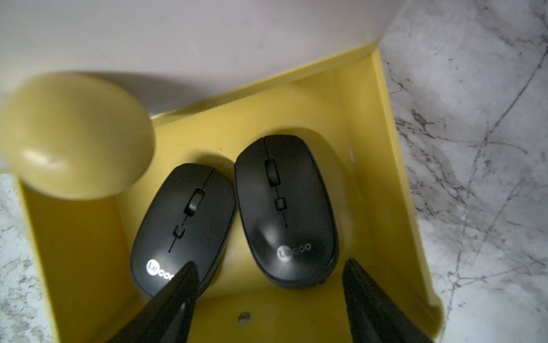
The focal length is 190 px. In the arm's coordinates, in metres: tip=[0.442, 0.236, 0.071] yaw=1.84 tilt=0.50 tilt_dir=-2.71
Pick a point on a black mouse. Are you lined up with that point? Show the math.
Black mouse: pixel (286, 212)
Spot straight below the gripper: (271, 257)
Error right in the image ≈ 0.008 m
Error up in the image ≈ 0.026 m
Image right, in the arm's axes = (cos(yaw), sin(yaw)) = (cos(1.84), sin(1.84)) = (-0.266, 0.964)
Image up, in the arm's axes = (-sin(yaw), cos(yaw)) = (-0.964, -0.266)
Move = error right × image right + error up × image up = 0.008 × (-0.266, 0.964) + 0.026 × (-0.964, -0.266) = (-0.027, 0.001) m
Target = tip + move = (0.442, 0.236) + (-0.027, 0.001) = (0.415, 0.237) m
Length of the move = √((-0.027)² + 0.001²) = 0.027 m
Lined up (within 0.02 m)? 0.027 ≥ 0.02, so no
